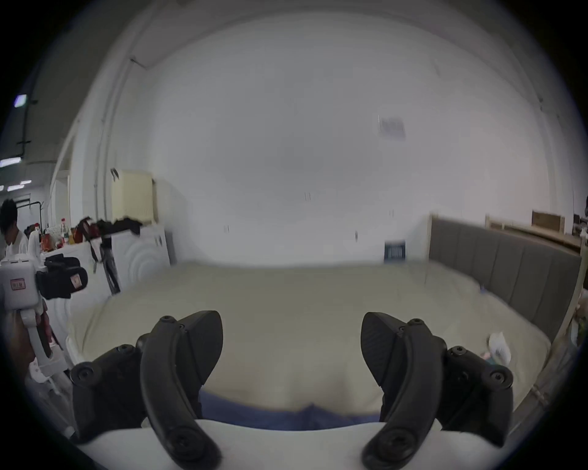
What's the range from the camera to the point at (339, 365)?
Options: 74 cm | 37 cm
37 cm

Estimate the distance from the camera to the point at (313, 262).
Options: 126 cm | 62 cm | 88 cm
126 cm

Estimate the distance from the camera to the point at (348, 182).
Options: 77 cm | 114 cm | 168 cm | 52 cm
114 cm

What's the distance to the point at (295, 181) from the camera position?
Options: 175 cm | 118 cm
118 cm

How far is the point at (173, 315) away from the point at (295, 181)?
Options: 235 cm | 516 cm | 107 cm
107 cm

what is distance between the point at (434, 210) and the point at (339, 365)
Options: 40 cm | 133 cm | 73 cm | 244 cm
133 cm

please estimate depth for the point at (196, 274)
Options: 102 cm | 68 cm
102 cm

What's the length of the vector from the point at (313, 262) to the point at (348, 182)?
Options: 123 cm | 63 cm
63 cm

